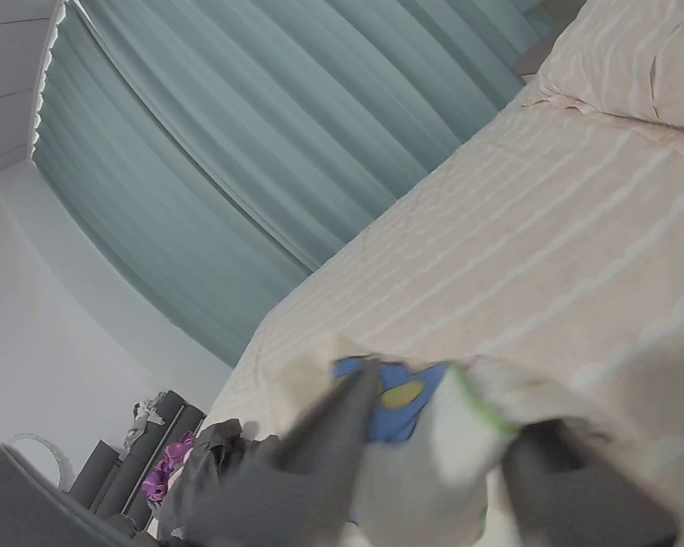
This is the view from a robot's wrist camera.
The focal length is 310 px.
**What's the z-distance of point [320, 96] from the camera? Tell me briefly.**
Estimated at 121.1 cm.

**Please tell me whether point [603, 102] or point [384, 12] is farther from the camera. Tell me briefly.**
Point [384, 12] is farther.

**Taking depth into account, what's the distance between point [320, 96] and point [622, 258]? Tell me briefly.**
About 131.6 cm apart.

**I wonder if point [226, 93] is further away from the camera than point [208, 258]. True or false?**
false

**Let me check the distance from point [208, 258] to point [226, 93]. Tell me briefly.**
I'd say 105.5 cm.

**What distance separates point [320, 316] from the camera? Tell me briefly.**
Roughly 87.0 cm.

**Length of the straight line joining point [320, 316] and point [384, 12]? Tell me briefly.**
Looks like 115.3 cm.

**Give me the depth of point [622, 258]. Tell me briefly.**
Around 19.4 cm.

